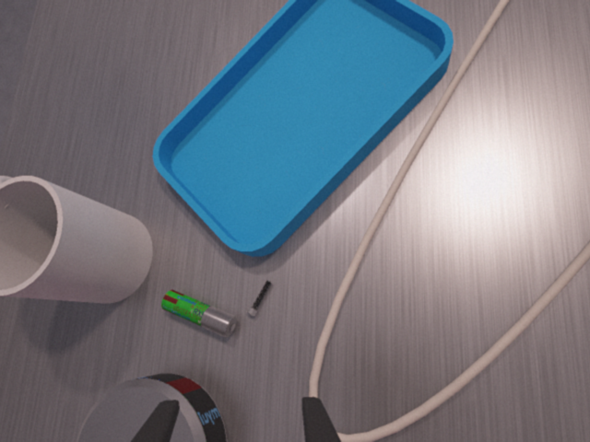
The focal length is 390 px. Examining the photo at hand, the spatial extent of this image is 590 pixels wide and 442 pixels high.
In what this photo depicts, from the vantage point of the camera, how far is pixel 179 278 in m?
0.272

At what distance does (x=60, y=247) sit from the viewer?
20.3 centimetres

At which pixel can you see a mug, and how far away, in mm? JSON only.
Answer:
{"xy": [79, 254], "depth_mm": 217}

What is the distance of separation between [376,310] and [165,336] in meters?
0.142

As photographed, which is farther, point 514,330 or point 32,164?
point 32,164

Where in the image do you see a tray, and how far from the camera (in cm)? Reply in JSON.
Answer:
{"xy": [300, 113], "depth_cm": 27.8}

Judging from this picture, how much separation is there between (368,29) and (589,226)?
0.621ft

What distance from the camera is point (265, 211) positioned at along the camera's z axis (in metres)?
0.266

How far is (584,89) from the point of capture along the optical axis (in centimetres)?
24.0

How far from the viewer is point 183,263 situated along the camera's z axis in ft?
0.899

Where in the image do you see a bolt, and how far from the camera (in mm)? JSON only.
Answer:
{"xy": [258, 299], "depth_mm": 250}

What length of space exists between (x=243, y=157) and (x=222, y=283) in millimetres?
91

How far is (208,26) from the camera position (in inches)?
12.71

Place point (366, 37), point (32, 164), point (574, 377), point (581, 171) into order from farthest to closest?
point (32, 164)
point (366, 37)
point (581, 171)
point (574, 377)

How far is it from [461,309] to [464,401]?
0.160 ft

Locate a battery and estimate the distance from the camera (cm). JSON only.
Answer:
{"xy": [199, 313], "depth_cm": 24.7}

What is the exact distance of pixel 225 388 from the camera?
24.6 centimetres

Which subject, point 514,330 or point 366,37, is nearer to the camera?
point 514,330

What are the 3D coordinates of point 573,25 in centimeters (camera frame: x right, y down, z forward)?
(17.6, -12.4, 25.1)

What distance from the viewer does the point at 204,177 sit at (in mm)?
284

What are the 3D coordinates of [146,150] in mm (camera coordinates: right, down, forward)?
(-118, -56, 306)
